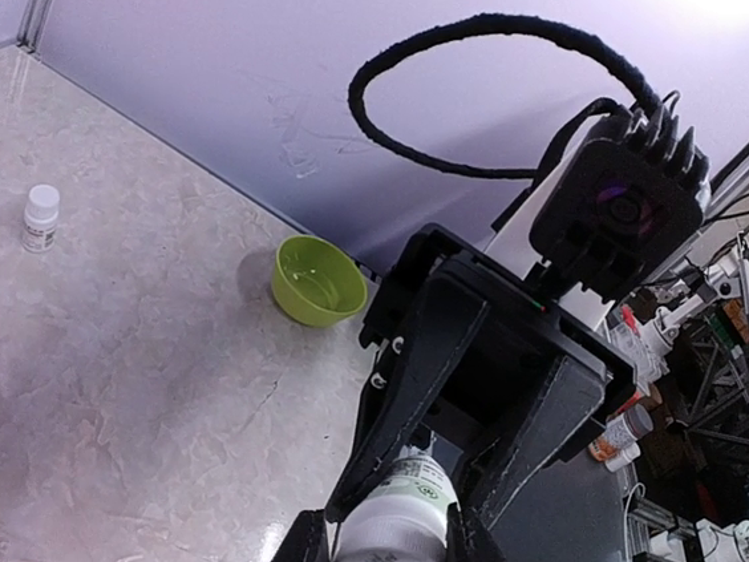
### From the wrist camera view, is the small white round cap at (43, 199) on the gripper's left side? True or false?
True

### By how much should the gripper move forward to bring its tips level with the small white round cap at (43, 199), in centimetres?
About 26.8 centimetres

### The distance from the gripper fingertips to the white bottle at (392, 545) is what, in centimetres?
About 1.1 centimetres

